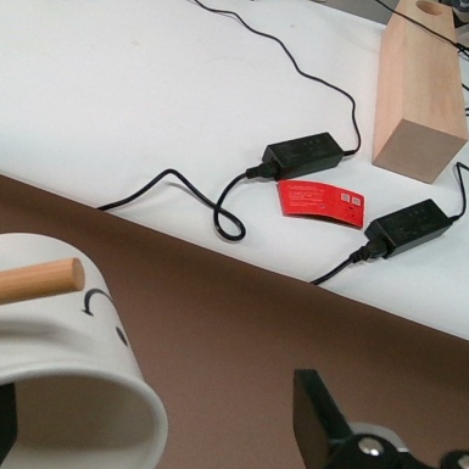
Tell me whether the jaws would still fall short of the cup located at (91, 420) once pushed 10 millimeters along their axis. (yes/no)
=> yes
sideways move needed to align with the cup located at (91, 420)? A rough figure will do.
=> 28 millimeters to the left
